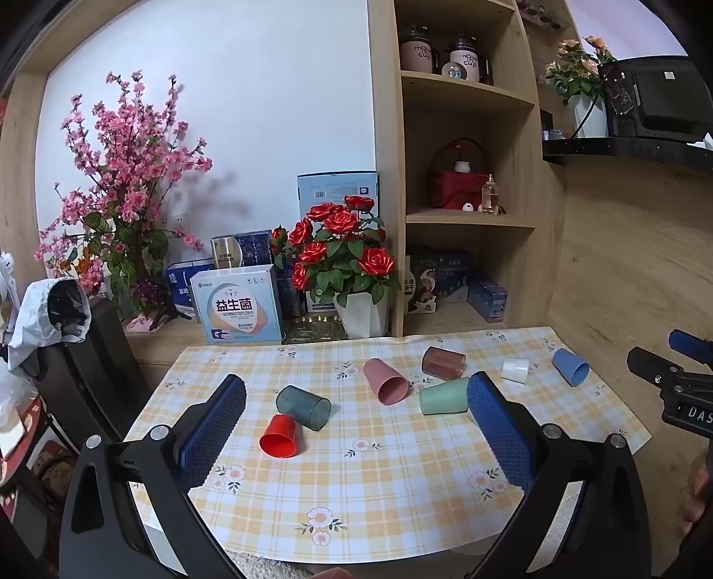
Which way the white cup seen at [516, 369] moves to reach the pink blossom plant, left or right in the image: left.
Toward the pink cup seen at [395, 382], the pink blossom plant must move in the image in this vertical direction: down.
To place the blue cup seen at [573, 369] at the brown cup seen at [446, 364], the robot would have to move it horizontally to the left in the image.
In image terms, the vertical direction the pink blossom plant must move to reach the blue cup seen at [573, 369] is down.
